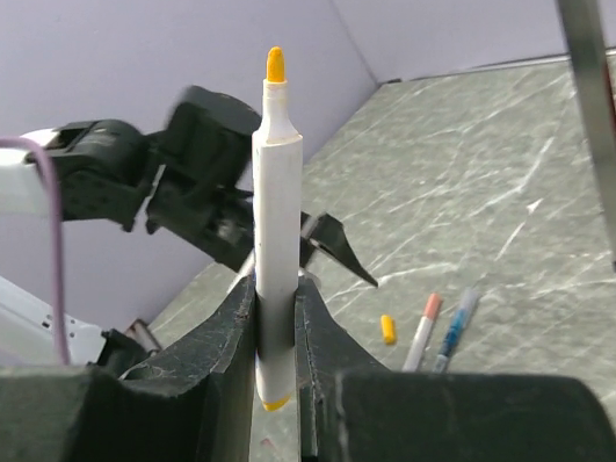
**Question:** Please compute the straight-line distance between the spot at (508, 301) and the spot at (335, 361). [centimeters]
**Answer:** 41.8 centimetres

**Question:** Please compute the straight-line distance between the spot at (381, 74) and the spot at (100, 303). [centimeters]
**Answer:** 75.5 centimetres

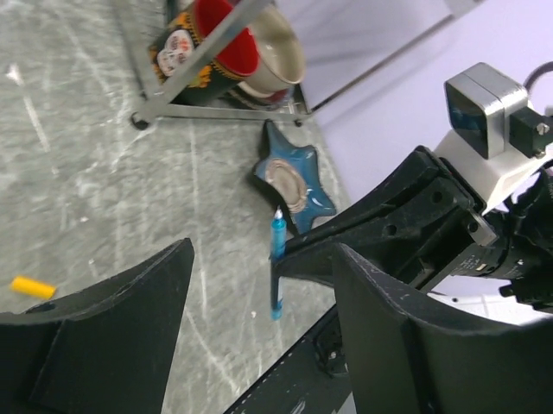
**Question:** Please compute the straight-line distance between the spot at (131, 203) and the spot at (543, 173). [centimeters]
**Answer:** 38.0 centimetres

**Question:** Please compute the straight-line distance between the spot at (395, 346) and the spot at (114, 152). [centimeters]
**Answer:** 39.6 centimetres

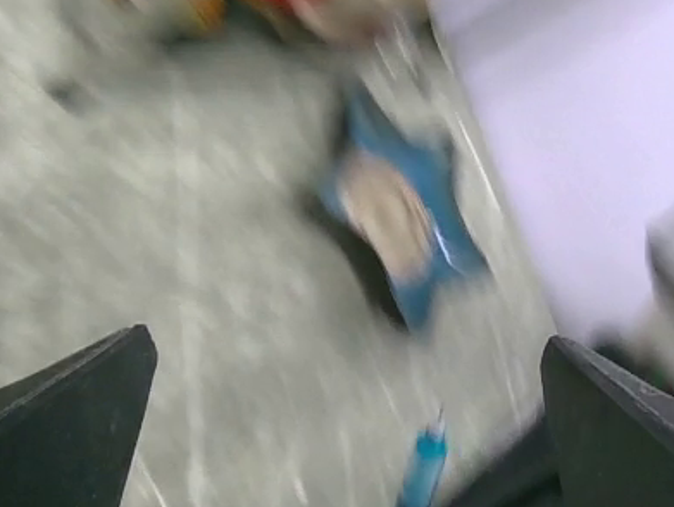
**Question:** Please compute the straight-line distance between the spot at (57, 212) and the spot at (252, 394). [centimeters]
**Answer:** 16.5 centimetres

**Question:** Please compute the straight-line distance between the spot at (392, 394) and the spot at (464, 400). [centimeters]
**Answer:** 9.7 centimetres

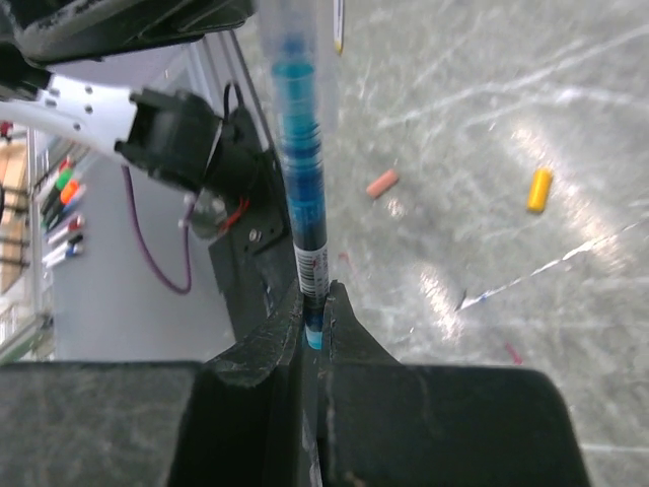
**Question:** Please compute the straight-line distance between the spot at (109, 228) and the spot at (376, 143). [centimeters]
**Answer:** 47.1 centimetres

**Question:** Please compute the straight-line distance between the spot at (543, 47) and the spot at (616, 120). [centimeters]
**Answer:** 9.0 centimetres

